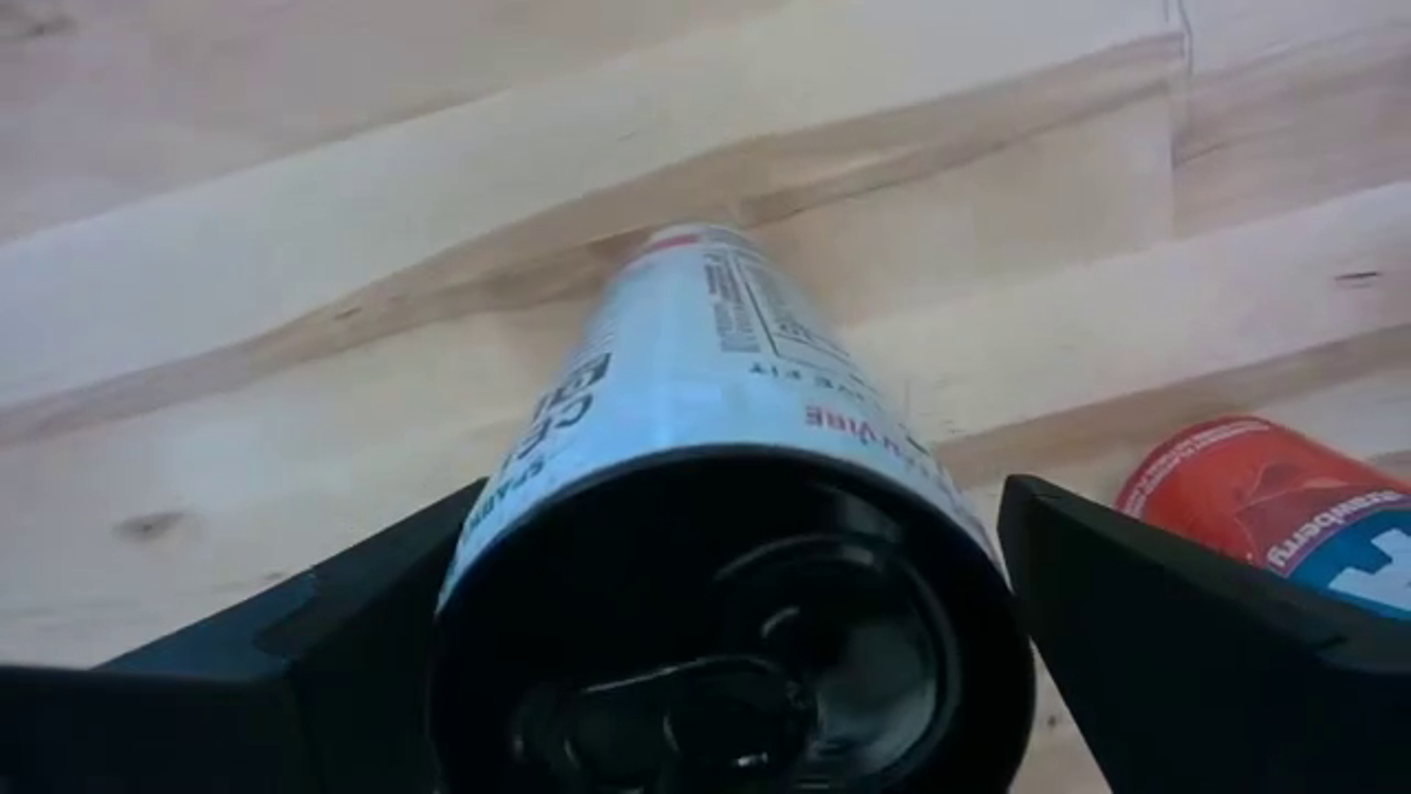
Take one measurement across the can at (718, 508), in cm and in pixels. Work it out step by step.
Physical size: about 5.1 cm
Edges: (475, 508), (964, 508)
Apparent size = 964 - 475 = 489 px
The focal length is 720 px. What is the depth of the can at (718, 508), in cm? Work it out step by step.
Distance = focal length * physical size / apparent size = 720 * 5.1 / 489 = 7.5 cm
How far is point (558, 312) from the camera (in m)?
0.213
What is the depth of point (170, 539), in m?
0.237
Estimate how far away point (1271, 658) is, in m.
0.061
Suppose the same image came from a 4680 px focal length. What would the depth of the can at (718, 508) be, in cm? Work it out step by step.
Distance = focal length * physical size / apparent size = 4680 * 5.1 / 489 = 48.8 cm
